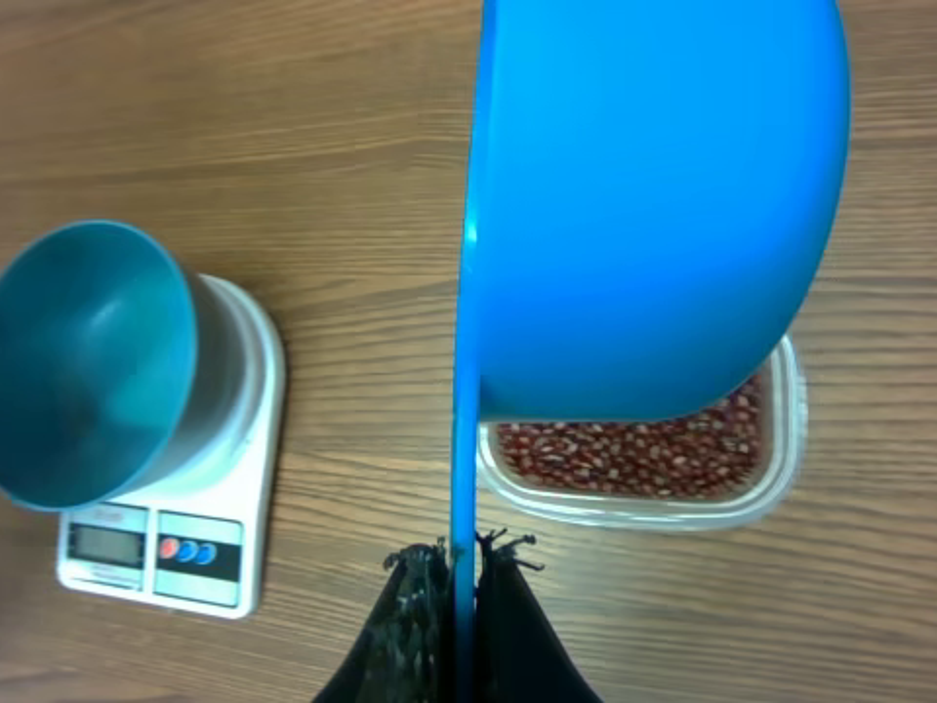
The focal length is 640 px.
Operator: From the wrist camera view, how far is the scale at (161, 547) from the fingertips?
Robot: About 15.5 inches
